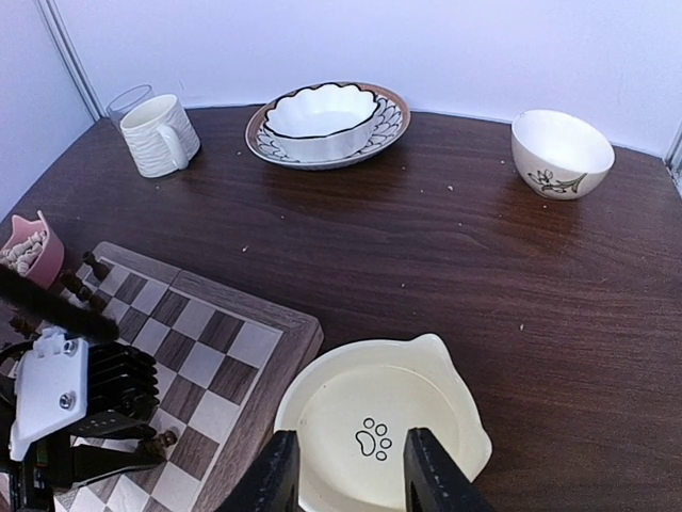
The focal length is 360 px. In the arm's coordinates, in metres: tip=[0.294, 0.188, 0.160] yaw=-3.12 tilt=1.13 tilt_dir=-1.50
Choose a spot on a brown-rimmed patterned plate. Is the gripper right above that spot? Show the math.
Brown-rimmed patterned plate: at (392, 118)
Going straight down, the gripper lands at: (379, 483)
Offset right in the image ≈ 0.042 m
Offset up in the image ≈ 0.365 m
Image right, in the arm's axes = (cos(yaw), sin(yaw)) = (cos(-3.12), sin(-3.12)) = (-1.000, -0.022)
Image up, in the arm's axes = (-sin(yaw), cos(yaw)) = (0.022, -1.000)
Move = offset right × image right + offset up × image up = 0.042 × (-1.000, -0.022) + 0.365 × (0.022, -1.000) = (-0.034, -0.366) m
Target = tip + move = (0.294, 0.188) + (-0.034, -0.366) = (0.260, -0.178) m
Length of the move = √((-0.034)² + (-0.366)²) = 0.368 m
Lined up (within 0.02 m)? 0.368 ≥ 0.02, so no
